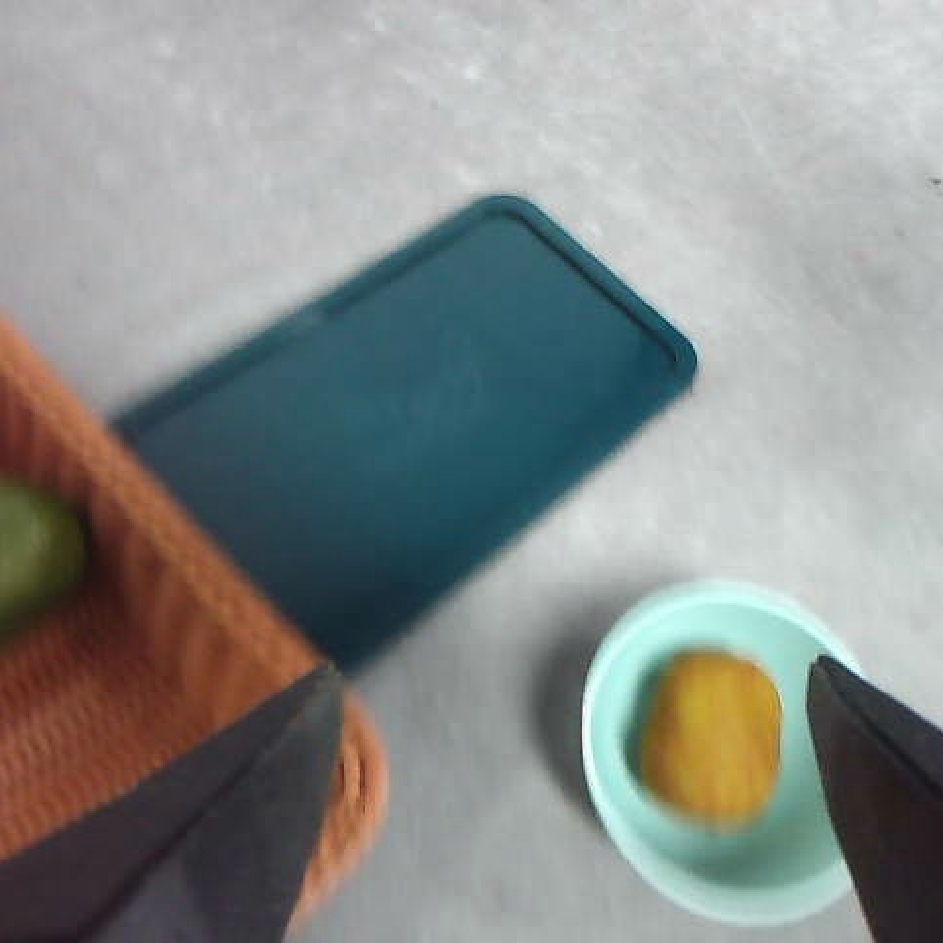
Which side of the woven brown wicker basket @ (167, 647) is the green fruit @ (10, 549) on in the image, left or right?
left
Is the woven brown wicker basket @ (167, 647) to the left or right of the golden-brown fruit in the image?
left
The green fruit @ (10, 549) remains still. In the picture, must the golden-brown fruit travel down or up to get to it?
up
